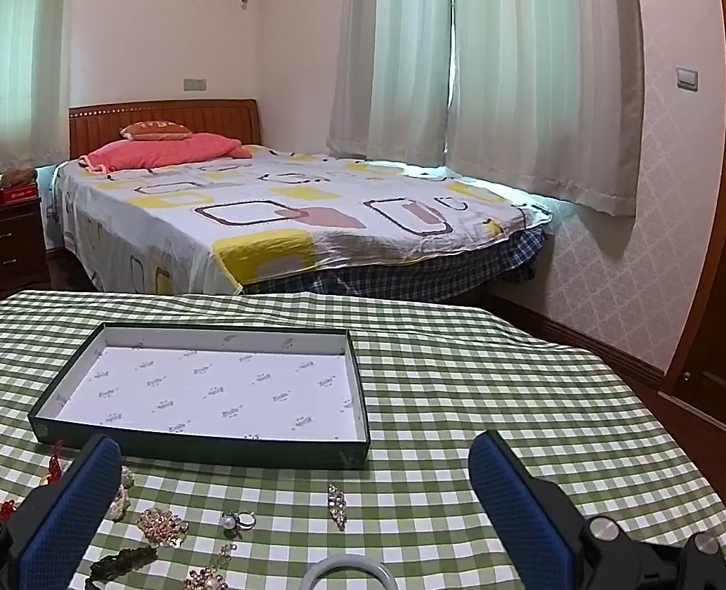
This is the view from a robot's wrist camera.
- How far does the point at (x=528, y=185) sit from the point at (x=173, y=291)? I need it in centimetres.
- 139.7 cm
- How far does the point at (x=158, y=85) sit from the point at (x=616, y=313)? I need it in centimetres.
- 288.2 cm
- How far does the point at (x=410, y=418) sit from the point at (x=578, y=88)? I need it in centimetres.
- 154.9 cm
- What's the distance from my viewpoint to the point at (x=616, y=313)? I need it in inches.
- 61.4 in
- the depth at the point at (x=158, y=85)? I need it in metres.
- 2.359 m
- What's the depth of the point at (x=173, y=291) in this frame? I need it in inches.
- 33.9 in
